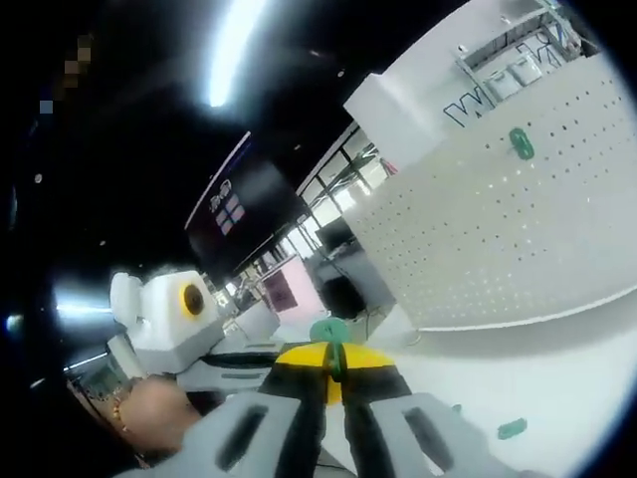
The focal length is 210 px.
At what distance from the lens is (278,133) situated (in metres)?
2.815

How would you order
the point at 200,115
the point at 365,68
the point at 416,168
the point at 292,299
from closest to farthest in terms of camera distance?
the point at 416,168 → the point at 292,299 → the point at 200,115 → the point at 365,68

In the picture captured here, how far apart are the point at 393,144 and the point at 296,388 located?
9.646 ft

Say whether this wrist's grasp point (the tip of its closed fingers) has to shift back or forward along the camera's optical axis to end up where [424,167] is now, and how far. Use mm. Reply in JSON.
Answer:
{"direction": "forward", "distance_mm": 168}

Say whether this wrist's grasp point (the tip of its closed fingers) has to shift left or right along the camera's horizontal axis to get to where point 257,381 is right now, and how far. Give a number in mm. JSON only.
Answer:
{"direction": "left", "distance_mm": 56}

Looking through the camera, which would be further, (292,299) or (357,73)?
(357,73)

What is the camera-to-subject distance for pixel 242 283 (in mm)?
4863

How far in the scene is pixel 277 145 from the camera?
311.1cm

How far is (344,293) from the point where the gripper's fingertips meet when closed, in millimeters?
2582

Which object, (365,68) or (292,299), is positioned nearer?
(292,299)

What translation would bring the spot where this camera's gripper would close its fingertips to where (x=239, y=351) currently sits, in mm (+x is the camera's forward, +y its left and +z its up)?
(12, 84, -29)

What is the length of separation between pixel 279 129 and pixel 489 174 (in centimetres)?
313.5

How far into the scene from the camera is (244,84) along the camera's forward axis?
63.31 inches

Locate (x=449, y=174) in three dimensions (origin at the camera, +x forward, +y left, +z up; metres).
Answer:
(0.272, -0.178, 0.106)

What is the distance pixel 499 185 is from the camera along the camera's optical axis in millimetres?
220

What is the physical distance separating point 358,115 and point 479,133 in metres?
2.980

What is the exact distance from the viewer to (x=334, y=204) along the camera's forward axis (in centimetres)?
503.6

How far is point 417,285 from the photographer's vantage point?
0.430 metres

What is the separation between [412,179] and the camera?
32.2cm

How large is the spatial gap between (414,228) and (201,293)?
1.146ft

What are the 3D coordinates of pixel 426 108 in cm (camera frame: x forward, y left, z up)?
(211.3, -122.7, 176.9)

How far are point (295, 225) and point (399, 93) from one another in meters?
2.717

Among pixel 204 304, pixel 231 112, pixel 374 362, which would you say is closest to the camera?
pixel 374 362

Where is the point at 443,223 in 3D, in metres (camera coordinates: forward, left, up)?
(0.320, -0.188, 0.035)

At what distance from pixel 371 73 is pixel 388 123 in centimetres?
83.1

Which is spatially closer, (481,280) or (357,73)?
(481,280)

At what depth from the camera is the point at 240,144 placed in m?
0.596
